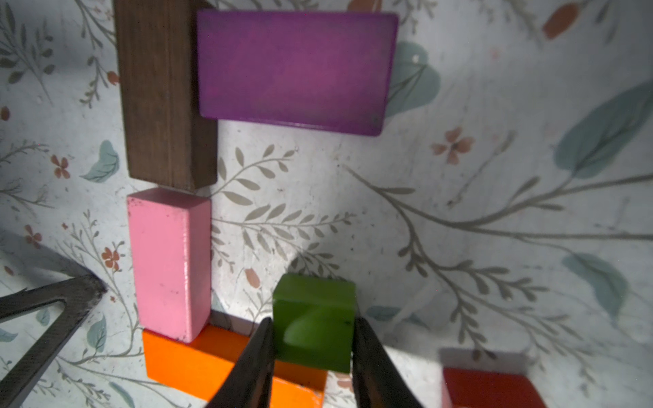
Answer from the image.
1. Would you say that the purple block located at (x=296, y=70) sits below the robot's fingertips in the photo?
No.
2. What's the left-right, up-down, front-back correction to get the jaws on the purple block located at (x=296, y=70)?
Travel 0.006 m left, 0.089 m up and 0.011 m forward.
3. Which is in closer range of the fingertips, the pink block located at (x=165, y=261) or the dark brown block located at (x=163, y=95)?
Should be the pink block.
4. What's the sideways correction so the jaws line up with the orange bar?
My estimate is 0.055 m left.
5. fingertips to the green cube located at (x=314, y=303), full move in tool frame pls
Roughly 0.001 m left, 0.021 m up and 0.005 m back.
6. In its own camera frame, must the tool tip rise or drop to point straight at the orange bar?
Head down to aim at the orange bar.
